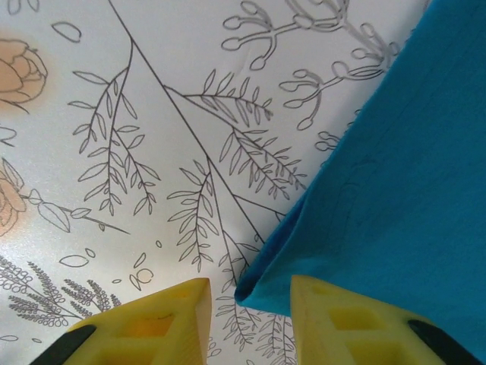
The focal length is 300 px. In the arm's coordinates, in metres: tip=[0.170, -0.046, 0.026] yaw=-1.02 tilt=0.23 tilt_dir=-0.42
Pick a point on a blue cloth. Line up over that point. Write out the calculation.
Blue cloth: pixel (387, 226)
Spot straight below the gripper: (242, 263)
Gap right in the picture ≈ 0.055 m
Gap up in the picture ≈ 0.011 m
Picture right, in the arm's axes = (cos(yaw), sin(yaw)) = (cos(-1.02), sin(-1.02)) = (0.523, -0.852)
Picture up, in the arm's axes = (-sin(yaw), cos(yaw)) = (0.852, 0.523)
Move = gap right × picture right + gap up × picture up = 0.055 × (0.523, -0.852) + 0.011 × (0.852, 0.523) = (0.038, -0.041) m
New position = tip + move = (0.170, -0.046) + (0.038, -0.041) = (0.208, -0.087) m
Distance to move = √(0.038² + (-0.041)²) = 0.056 m
Lined up before moving (within 0.02 m)? 0.056 ≥ 0.02, so no
